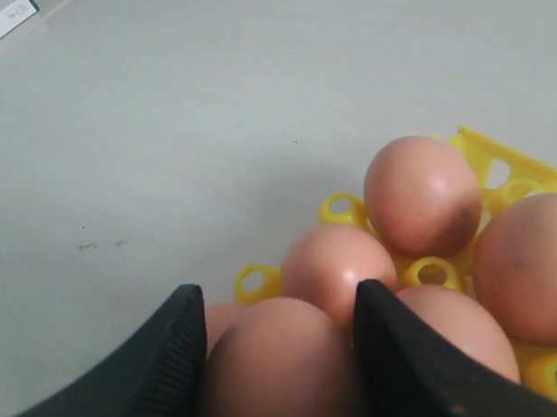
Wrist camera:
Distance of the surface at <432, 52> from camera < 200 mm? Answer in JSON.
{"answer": false}
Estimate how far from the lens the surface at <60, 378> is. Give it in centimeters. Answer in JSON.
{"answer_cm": 23.9}
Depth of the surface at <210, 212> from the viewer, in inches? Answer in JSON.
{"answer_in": 10.9}
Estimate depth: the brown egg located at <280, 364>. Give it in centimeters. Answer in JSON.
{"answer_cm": 9.3}
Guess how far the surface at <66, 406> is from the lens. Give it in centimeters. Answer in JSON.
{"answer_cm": 6.8}
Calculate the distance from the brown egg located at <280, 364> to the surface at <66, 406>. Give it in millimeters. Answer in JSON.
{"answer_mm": 41}
